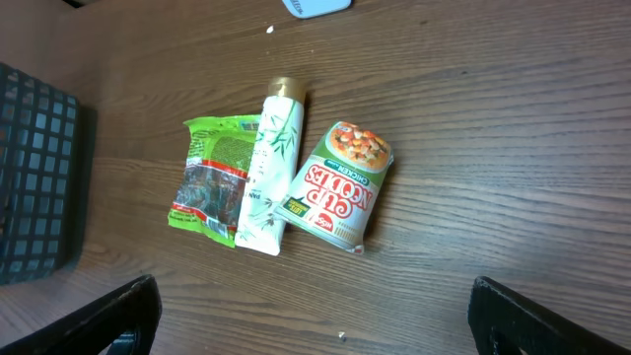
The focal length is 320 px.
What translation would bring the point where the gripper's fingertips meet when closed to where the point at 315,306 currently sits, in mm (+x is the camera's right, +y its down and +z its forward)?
(4, 111, 262)

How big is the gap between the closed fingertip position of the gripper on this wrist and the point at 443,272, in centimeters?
25.0

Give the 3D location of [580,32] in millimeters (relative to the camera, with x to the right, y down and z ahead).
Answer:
(243, -131, 287)

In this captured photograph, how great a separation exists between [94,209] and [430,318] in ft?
2.008

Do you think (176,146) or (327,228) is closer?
(327,228)

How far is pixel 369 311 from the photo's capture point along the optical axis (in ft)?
1.080

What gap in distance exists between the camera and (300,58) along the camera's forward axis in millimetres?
434

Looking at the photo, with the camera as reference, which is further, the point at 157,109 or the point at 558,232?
the point at 157,109

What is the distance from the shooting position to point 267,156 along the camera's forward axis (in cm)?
36.7

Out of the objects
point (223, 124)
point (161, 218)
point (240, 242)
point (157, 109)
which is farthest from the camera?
point (157, 109)

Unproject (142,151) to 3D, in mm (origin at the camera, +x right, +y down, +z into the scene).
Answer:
(-302, -44, 565)

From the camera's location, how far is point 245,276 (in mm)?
410

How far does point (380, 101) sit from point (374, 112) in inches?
0.59

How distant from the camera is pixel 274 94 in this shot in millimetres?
381

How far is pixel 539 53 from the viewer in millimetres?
299

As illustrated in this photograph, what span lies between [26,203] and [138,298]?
26.42 inches

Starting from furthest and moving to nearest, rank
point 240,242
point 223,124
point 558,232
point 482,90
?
point 223,124
point 240,242
point 482,90
point 558,232

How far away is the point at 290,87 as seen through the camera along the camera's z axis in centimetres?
38.0

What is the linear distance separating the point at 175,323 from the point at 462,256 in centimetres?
39.3

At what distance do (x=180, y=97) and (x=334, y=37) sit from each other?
0.287m

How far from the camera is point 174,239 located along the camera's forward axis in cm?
48.5

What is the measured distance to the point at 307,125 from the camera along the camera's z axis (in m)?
0.408

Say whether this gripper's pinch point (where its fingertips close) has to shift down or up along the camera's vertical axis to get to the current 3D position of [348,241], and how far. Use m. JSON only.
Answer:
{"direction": "down", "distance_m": 0.022}

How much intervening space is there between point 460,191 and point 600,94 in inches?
5.50

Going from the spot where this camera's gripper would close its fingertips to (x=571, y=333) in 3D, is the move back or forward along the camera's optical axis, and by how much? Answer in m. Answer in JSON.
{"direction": "back", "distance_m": 0.034}

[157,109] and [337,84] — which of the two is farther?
[157,109]

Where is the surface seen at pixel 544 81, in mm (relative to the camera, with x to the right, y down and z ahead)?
(215, -88, 293)
